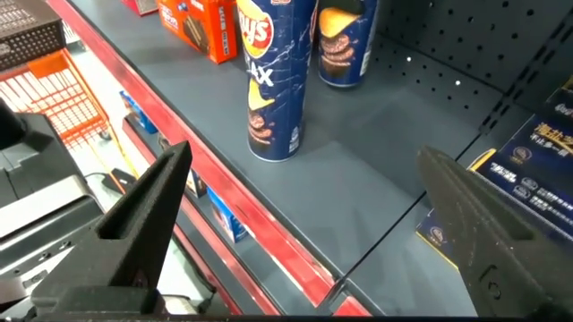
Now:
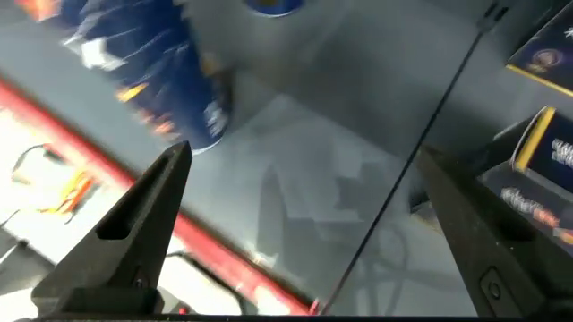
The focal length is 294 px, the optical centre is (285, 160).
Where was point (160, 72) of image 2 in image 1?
[285, 95]
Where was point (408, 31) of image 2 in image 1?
[428, 123]
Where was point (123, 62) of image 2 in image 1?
[271, 84]
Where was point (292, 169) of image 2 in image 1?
[334, 186]
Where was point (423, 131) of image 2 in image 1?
hidden
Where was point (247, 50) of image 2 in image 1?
[317, 111]
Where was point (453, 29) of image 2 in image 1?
[460, 128]
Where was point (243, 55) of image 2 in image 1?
[313, 113]
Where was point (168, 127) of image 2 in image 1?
[266, 134]
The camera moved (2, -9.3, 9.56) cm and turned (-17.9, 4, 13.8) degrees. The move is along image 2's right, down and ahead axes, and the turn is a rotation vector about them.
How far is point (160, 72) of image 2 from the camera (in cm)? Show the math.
In image 1: (285, 95)
Lens distortion: small
Corrected for the turn = (285, 95) rotated by (17.9, -4, -13.8) degrees = (233, -7)
Disparity in y = -7 - 72 = -79 px
Pixels from centre = -7 - 160 = -167 px
Depth = (focal length * move down - pixels from centre * move ahead) / disparity = (294 * (-9.3) - (-167) * 9.56) / (-79) = (-2734.2 - (-1596.52)) / (-79) = -1137.68 / (-79) = 14.4 cm
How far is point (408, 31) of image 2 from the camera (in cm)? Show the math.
In image 1: (428, 123)
Lens distortion: small
Corrected for the turn = (428, 123) rotated by (17.9, -4, -13.8) degrees = (392, -9)
Disparity in y = -9 - 31 = -40 px
Pixels from centre = -9 - 160 = -169 px
Depth = (focal length * move down - pixels from centre * move ahead) / disparity = (294 * (-9.3) - (-169) * 9.56) / (-40) = (-2734.2 - (-1615.64)) / (-40) = -1118.56 / (-40) = 28.0 cm
